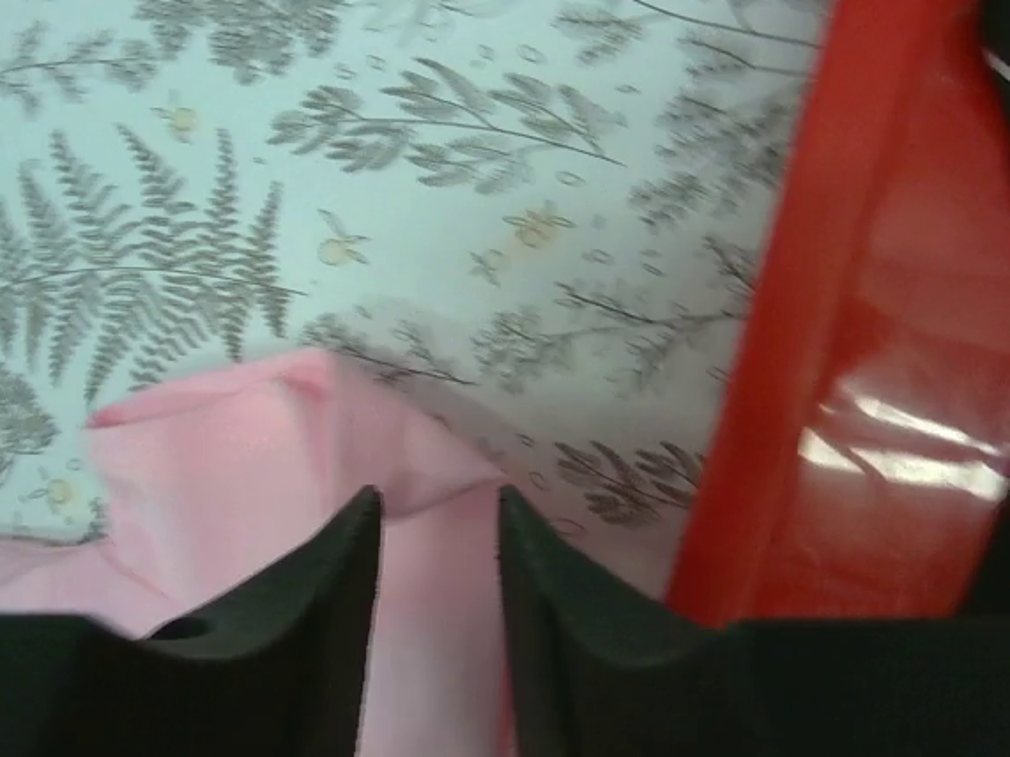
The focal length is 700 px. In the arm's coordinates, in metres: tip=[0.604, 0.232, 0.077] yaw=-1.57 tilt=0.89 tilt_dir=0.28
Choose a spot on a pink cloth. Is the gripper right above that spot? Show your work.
Pink cloth: at (225, 466)
Going straight down, the gripper lands at: (503, 473)
Error right in the picture ≈ -0.085 m
Error up in the picture ≈ 0.000 m
Picture right, in the arm's axes = (cos(yaw), sin(yaw)) = (cos(-1.57), sin(-1.57)) = (0.001, -1.000)
Picture up, in the arm's axes = (-sin(yaw), cos(yaw)) = (1.000, 0.001)
Move = error right × picture right + error up × picture up = -0.085 × (0.001, -1.000) + 0.000 × (1.000, 0.001) = (0.000, 0.085) m
New position = tip + move = (0.604, 0.232) + (0.000, 0.085) = (0.604, 0.317) m
Distance to move = √(0.000² + 0.085²) = 0.085 m
Lined up (within 0.02 m)? 0.085 ≥ 0.02, so no
